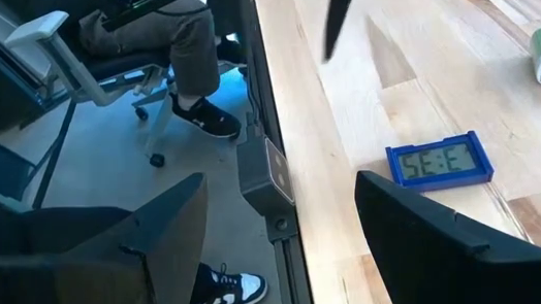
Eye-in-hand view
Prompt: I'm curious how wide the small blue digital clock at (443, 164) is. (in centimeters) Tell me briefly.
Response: Edge to edge, the small blue digital clock at (443, 164) spans 3.4 cm.

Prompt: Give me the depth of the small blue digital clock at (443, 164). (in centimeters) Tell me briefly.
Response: The distance between the lens and the small blue digital clock at (443, 164) is 23.5 cm.

